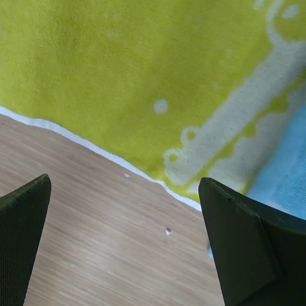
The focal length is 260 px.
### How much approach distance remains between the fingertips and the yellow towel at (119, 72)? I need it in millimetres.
65

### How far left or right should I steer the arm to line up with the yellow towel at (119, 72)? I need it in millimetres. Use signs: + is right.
-5

